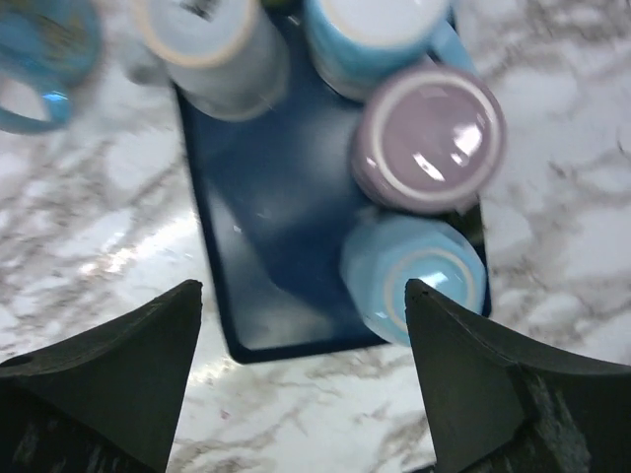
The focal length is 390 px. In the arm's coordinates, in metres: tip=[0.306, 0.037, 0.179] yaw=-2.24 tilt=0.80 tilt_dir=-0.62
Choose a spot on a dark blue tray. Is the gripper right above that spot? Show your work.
Dark blue tray: at (279, 197)
Where the gripper would land: (321, 249)
Gap right in the picture ~ -0.032 m
Gap up in the picture ~ 0.042 m
Picture right, in the arm's axes = (cos(yaw), sin(yaw)) = (cos(-2.24), sin(-2.24)) = (-0.620, -0.784)
Picture up, in the arm's axes = (-sin(yaw), cos(yaw)) = (0.784, -0.620)
Move = gap right * picture right + gap up * picture up = -0.032 * (-0.620, -0.784) + 0.042 * (0.784, -0.620) = (0.053, -0.001) m
Goal = tip + move = (0.306, 0.037) + (0.053, -0.001) = (0.359, 0.036) m
Length of the move = sqrt(0.053**2 + (-0.001)**2) = 0.053 m
Lined up (within 0.02 m)? 0.053 >= 0.02, so no
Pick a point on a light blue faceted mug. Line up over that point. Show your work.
Light blue faceted mug: at (362, 39)
Where the gripper would land: (321, 249)
Gap right in the picture ~ 0.028 m
Gap up in the picture ~ 0.123 m
Picture right, in the arm's axes = (cos(yaw), sin(yaw)) = (cos(-2.24), sin(-2.24)) = (-0.620, -0.784)
Picture up, in the arm's axes = (-sin(yaw), cos(yaw)) = (0.784, -0.620)
Move = gap right * picture right + gap up * picture up = 0.028 * (-0.620, -0.784) + 0.123 * (0.784, -0.620) = (0.079, -0.098) m
Goal = tip + move = (0.306, 0.037) + (0.079, -0.098) = (0.385, -0.061) m
Length of the move = sqrt(0.079**2 + (-0.098)**2) = 0.126 m
Lined up already (within 0.02 m)? 0.126 >= 0.02, so no
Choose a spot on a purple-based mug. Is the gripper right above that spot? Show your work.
Purple-based mug: at (430, 138)
Where the gripper would land: (321, 249)
Gap right in the picture ~ 0.067 m
Gap up in the picture ~ 0.071 m
Picture right, in the arm's axes = (cos(yaw), sin(yaw)) = (cos(-2.24), sin(-2.24)) = (-0.620, -0.784)
Picture up, in the arm's axes = (-sin(yaw), cos(yaw)) = (0.784, -0.620)
Move = gap right * picture right + gap up * picture up = 0.067 * (-0.620, -0.784) + 0.071 * (0.784, -0.620) = (0.014, -0.097) m
Goal = tip + move = (0.306, 0.037) + (0.014, -0.097) = (0.320, -0.060) m
Length of the move = sqrt(0.014**2 + (-0.097)**2) = 0.098 m
Lined up (within 0.02 m)? 0.098 >= 0.02, so no
